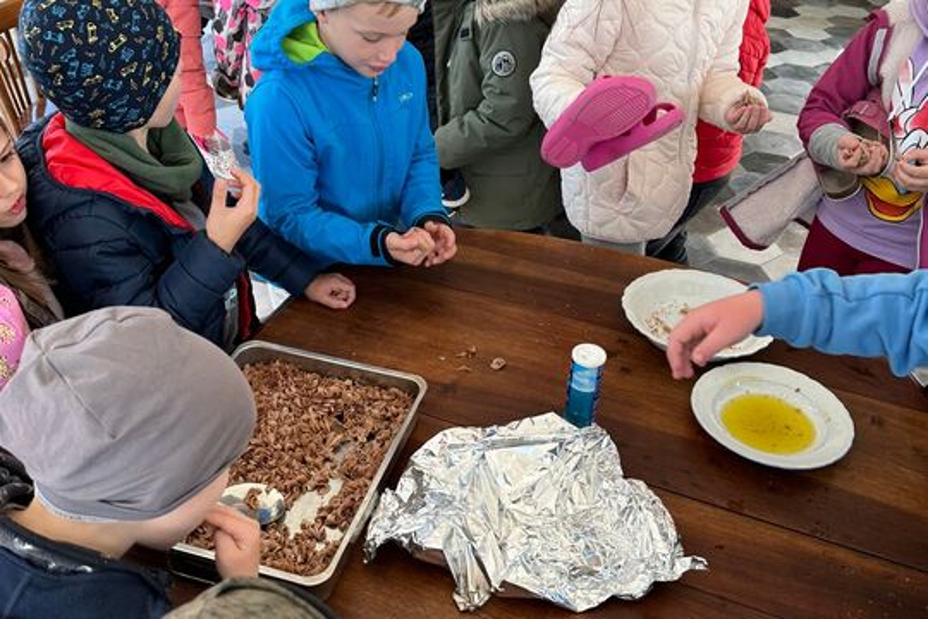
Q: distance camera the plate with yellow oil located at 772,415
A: From the lens, the plate with yellow oil located at 772,415 is about 1.62 meters away.
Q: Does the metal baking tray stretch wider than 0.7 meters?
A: No
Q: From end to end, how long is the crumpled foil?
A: The longest side of the crumpled foil is approximately 0.40 meters.
